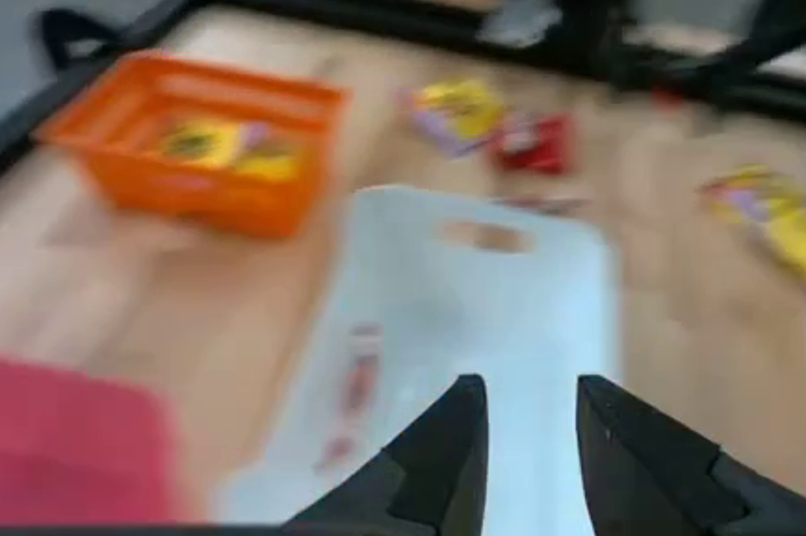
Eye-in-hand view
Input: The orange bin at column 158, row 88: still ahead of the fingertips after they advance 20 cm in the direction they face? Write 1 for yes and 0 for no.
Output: 1
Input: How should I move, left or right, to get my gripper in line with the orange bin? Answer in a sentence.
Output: The answer is left.
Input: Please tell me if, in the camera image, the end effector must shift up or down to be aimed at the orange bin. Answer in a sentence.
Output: Go up to aim at the orange bin.
